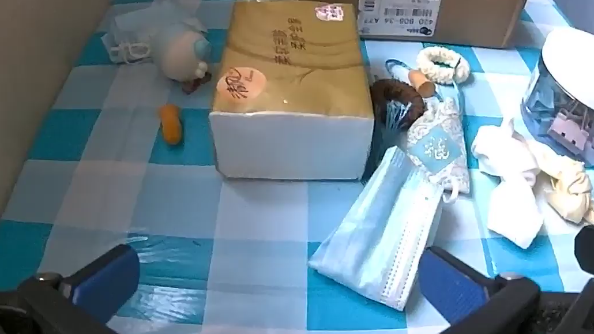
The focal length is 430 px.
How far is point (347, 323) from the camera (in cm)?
21.9
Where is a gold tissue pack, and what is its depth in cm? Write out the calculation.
Position in the image: (290, 89)
Endpoints: (214, 90), (369, 90)
Span in the image = 369 - 214 = 155 px
True span ≈ 9.3 cm
Depth = focal length * true span / span in the image = 430 * 9.3 / 155 = 25.8 cm
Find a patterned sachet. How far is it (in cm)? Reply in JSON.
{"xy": [438, 147], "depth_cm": 28.0}
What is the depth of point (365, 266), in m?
0.22
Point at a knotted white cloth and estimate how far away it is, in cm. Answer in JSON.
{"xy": [512, 181], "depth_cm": 25.4}
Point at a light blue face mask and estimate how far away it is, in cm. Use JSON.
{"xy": [377, 228], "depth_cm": 23.1}
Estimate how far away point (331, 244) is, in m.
0.23
